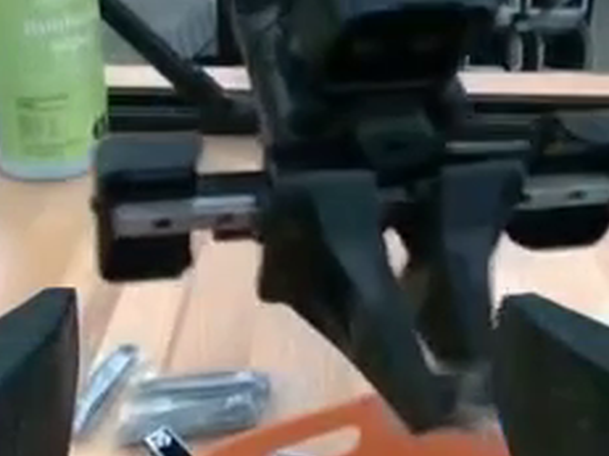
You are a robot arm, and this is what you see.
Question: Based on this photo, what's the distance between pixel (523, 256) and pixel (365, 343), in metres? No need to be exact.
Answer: 0.41 m

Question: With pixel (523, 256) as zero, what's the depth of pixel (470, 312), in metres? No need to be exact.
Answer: -0.38 m

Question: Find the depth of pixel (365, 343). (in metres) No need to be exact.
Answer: 0.24 m

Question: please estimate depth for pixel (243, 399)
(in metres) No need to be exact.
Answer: 0.47 m

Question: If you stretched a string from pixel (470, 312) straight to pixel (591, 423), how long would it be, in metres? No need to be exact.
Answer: 0.16 m

